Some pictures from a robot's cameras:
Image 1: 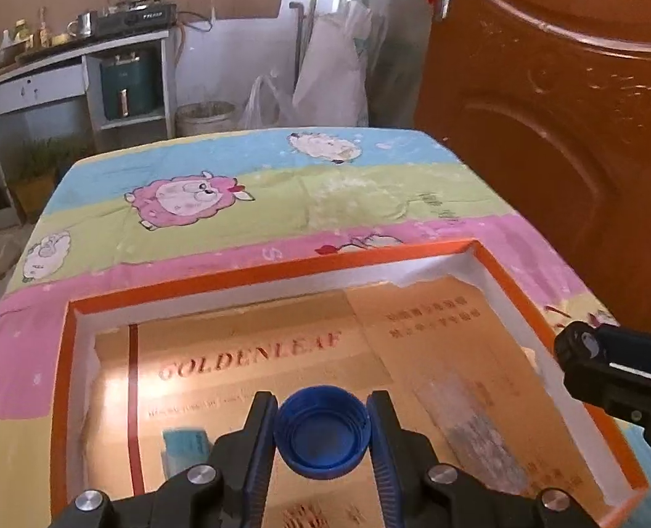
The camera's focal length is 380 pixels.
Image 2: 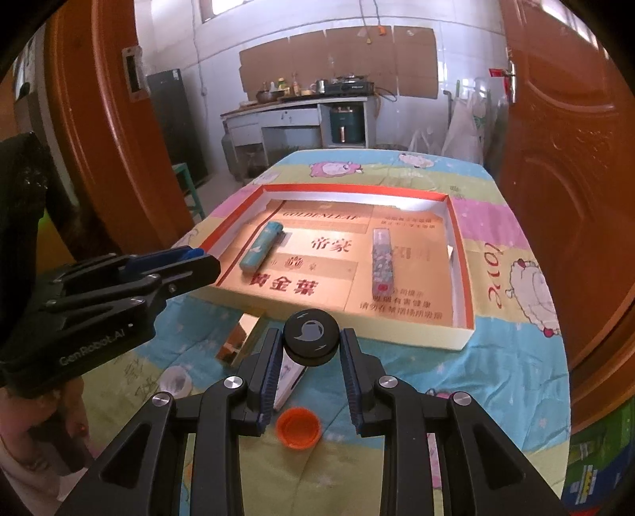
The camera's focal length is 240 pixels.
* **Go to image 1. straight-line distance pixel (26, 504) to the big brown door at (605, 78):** 814 millimetres
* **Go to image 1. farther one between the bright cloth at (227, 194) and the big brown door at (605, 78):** The big brown door
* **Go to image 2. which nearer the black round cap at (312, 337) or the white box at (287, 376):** The black round cap
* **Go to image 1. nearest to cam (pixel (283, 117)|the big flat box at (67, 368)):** The big flat box at (67, 368)
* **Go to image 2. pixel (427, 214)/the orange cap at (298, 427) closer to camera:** The orange cap at (298, 427)
